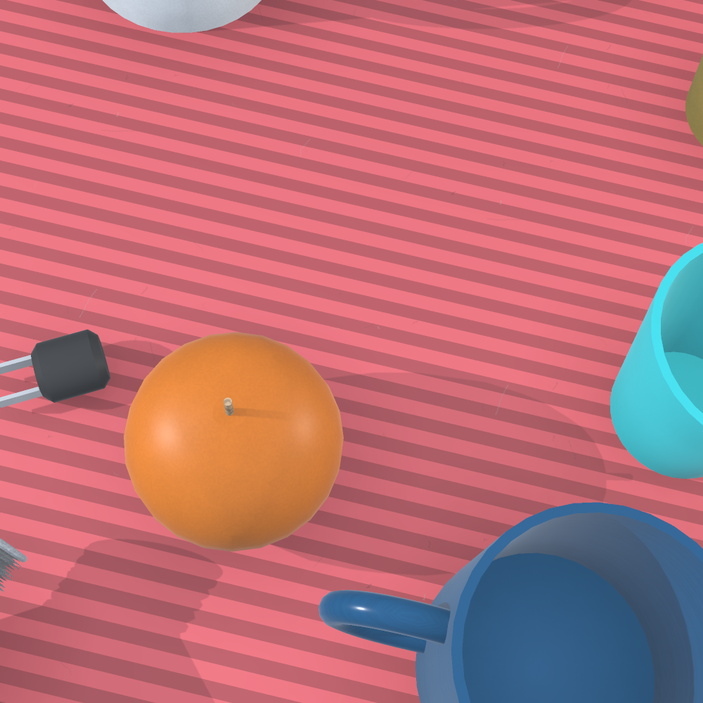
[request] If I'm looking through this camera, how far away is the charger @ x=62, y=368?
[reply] Estimated at 34.8cm.
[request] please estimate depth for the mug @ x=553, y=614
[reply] Maybe 34.3cm.
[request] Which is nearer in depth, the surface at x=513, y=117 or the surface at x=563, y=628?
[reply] The surface at x=563, y=628 is closer.
